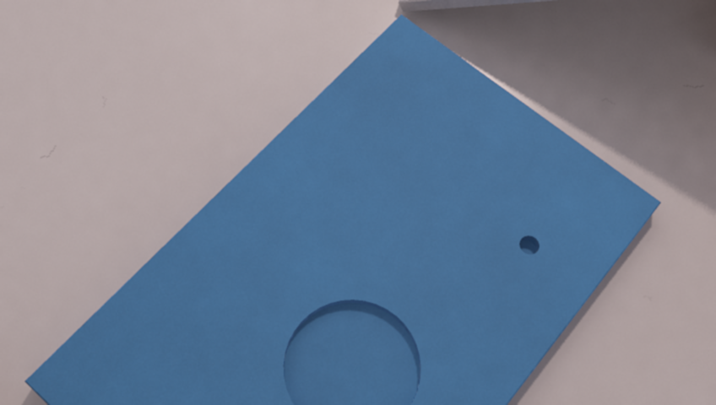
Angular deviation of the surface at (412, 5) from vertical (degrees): 1
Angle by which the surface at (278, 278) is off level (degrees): 0
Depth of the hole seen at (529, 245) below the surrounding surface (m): 0.004
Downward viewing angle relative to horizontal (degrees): 67
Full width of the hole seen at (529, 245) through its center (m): 0.007
